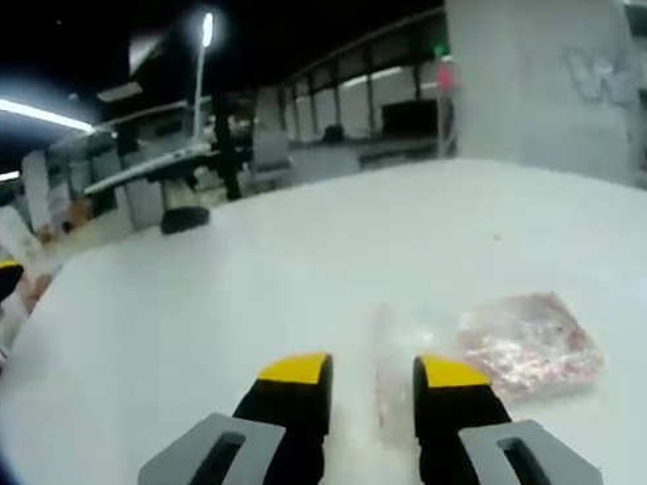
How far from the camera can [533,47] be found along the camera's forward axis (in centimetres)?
146.7

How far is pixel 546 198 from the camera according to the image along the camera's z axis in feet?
1.22

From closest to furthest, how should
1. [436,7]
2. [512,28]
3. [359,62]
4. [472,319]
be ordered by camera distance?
[472,319] → [512,28] → [436,7] → [359,62]

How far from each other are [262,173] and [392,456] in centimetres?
308.1

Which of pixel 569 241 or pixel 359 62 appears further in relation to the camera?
pixel 359 62

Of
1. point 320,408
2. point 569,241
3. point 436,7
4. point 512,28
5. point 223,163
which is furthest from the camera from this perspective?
point 436,7

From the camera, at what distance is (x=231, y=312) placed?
0.21m

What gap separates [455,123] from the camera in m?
2.36

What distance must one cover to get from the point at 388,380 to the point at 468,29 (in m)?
3.01

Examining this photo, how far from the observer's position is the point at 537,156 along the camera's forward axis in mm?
1846

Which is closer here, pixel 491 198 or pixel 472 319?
pixel 472 319

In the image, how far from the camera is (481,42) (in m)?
1.79

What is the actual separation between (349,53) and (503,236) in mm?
4912

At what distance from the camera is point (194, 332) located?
7.55 inches

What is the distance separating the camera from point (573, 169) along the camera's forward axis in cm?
160.0

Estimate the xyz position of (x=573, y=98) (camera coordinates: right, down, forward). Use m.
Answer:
(2.046, -1.220, 1.380)

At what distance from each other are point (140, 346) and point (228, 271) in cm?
12.6

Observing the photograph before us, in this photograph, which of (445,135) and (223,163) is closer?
(223,163)

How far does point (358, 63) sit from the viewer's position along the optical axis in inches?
153.97

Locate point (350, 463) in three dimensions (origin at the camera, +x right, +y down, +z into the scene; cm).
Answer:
(0.7, 9.6, 9.2)

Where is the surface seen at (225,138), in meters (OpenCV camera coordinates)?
(-0.250, -0.253, 0.628)

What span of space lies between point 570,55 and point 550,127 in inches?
29.42

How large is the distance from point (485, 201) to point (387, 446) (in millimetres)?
405
